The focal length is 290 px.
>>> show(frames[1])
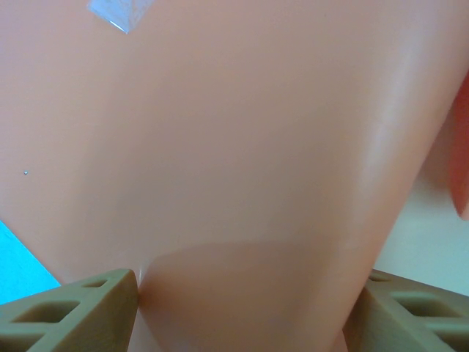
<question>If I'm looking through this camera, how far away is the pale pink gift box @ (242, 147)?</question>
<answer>3.4 inches.</answer>
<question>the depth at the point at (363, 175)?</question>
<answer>2.9 inches.</answer>
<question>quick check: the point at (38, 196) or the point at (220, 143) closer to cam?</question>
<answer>The point at (220, 143).</answer>
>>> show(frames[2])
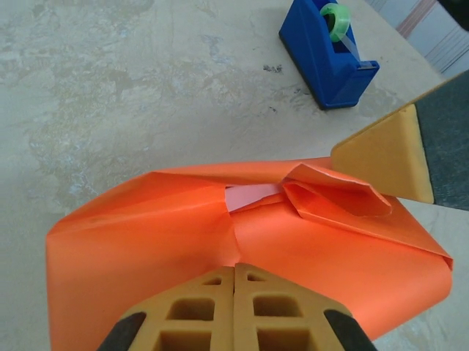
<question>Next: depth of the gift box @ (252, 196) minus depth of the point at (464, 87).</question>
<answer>1.2 inches.</answer>
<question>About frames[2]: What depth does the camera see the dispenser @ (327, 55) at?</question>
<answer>13.8 inches.</answer>
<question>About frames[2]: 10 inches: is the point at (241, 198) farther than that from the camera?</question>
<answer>Nope.</answer>
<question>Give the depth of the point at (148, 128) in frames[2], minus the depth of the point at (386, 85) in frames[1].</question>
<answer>8.9 inches.</answer>
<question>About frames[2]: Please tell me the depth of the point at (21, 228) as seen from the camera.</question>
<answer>8.8 inches.</answer>
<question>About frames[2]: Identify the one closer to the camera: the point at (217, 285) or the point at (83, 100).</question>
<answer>The point at (217, 285).</answer>
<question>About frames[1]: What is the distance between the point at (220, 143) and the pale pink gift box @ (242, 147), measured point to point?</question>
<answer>0.3 inches.</answer>
